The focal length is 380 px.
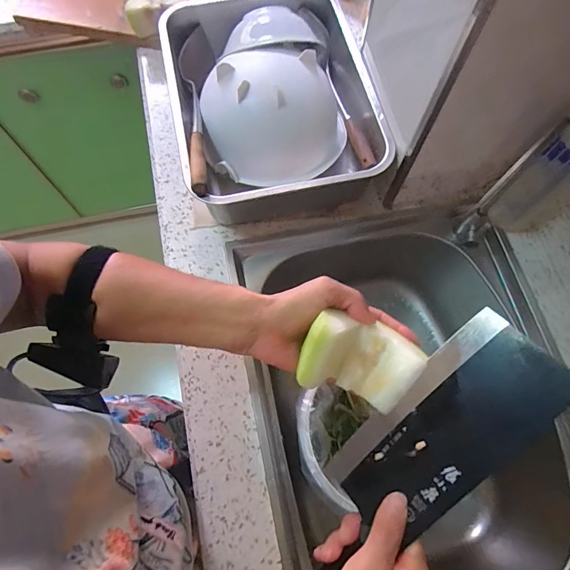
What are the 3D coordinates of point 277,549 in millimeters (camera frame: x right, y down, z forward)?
(-10, 314, 439)

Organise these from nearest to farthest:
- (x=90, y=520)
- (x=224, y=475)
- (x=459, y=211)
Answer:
1. (x=90, y=520)
2. (x=224, y=475)
3. (x=459, y=211)

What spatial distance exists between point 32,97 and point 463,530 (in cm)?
126.5

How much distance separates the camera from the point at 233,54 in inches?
22.53

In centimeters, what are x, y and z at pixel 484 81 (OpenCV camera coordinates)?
(20.7, -21.1, 41.7)

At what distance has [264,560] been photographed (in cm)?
43.4

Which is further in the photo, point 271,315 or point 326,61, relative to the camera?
point 326,61

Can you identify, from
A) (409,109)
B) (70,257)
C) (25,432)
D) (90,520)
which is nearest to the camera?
(25,432)

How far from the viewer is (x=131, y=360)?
954 mm

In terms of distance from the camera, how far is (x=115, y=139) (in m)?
1.078

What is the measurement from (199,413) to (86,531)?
24.3 cm

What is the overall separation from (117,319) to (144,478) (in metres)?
0.168

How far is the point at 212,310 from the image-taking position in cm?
30.7

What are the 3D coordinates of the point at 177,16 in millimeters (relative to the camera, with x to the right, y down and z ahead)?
(-175, -431, 638)

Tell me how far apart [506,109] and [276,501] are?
1.774ft

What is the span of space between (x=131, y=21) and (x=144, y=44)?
0.150 ft

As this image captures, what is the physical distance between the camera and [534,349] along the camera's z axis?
0.888 ft

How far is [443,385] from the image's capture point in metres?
0.294

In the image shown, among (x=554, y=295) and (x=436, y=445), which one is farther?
(x=554, y=295)

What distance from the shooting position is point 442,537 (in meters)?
0.608

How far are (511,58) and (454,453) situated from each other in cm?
37.9

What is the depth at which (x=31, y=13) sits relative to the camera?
72.0cm

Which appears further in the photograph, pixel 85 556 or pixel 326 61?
pixel 326 61
